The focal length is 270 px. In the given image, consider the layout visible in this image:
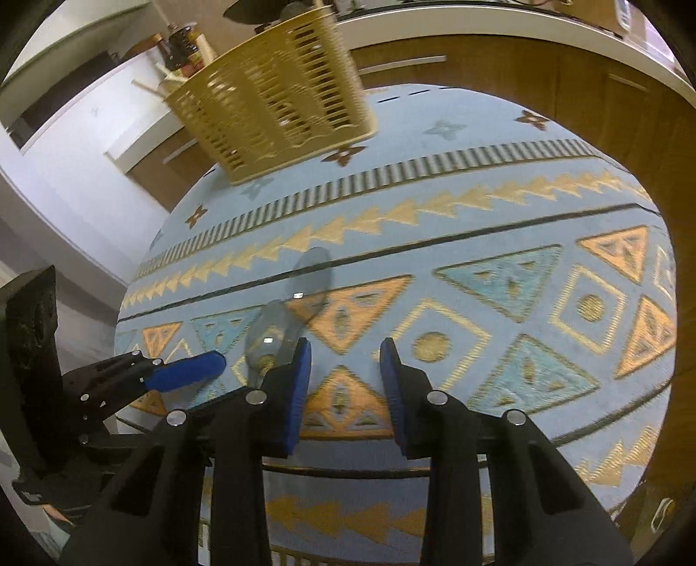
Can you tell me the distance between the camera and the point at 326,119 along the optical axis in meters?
0.221

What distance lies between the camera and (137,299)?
0.885 feet

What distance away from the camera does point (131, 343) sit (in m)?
0.229

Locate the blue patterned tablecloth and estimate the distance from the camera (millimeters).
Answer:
(479, 209), 156 millimeters

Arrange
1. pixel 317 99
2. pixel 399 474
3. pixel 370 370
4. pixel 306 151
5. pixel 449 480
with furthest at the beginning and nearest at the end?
pixel 306 151
pixel 317 99
pixel 370 370
pixel 399 474
pixel 449 480

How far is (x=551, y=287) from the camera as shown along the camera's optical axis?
11.4 centimetres

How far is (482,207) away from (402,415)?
0.469ft

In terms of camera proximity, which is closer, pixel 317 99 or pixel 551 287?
pixel 551 287

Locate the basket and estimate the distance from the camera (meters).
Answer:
[279, 100], 0.196 meters

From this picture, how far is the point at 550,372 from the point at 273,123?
284 mm

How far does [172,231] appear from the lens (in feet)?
1.029

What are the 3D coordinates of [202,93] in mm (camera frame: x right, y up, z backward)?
(-133, 177, -177)

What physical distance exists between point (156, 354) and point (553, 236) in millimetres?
327

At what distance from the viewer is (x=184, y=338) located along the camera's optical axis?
193mm

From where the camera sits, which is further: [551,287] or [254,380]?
[254,380]

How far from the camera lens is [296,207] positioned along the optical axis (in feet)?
0.724

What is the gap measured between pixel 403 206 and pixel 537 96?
0.462m

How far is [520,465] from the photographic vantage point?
0.154 feet

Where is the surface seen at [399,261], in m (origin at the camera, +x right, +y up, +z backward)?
(0.033, 0.013, -0.158)
